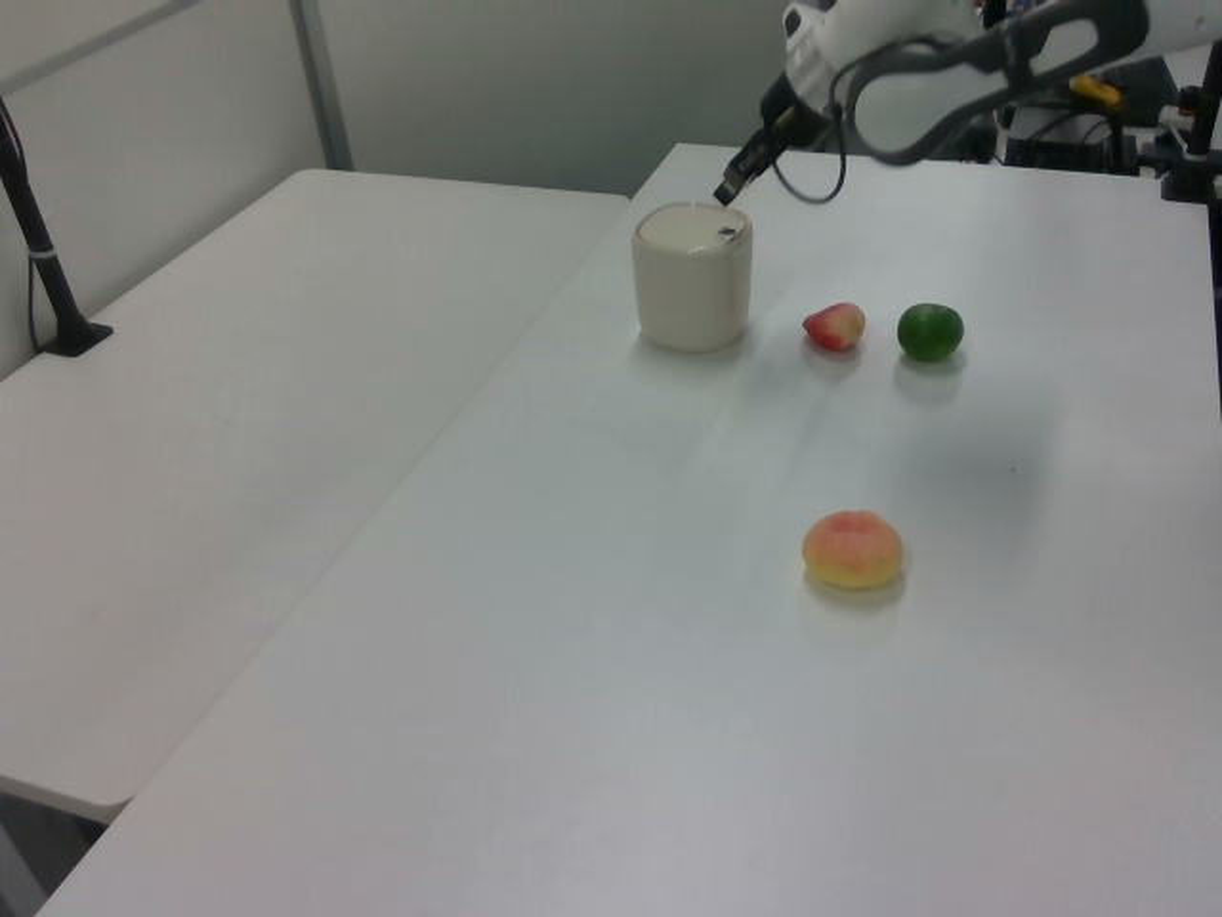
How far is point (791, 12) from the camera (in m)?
1.189
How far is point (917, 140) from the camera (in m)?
1.022
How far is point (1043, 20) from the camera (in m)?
0.936
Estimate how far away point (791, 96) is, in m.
1.170
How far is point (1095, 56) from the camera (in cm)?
93.1
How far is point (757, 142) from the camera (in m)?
1.213
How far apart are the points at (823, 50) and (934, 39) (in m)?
0.114
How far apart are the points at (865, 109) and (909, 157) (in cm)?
5.8
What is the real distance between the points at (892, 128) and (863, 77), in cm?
5.6
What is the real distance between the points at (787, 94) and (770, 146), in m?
0.057
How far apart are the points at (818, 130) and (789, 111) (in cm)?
3.7
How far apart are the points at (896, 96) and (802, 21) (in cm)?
20.7
